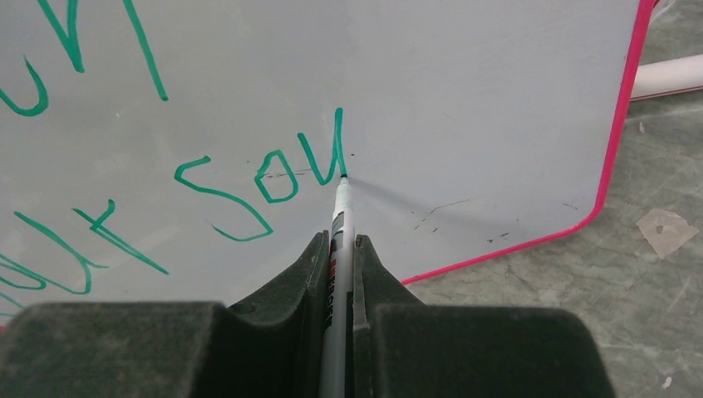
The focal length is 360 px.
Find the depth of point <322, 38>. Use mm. 141 mm.
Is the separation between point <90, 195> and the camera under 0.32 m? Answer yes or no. Yes.
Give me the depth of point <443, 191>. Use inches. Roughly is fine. 8 in.
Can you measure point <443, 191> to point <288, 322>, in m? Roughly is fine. 0.17 m.
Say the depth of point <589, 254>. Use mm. 271 mm.
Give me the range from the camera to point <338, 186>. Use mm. 186 mm.
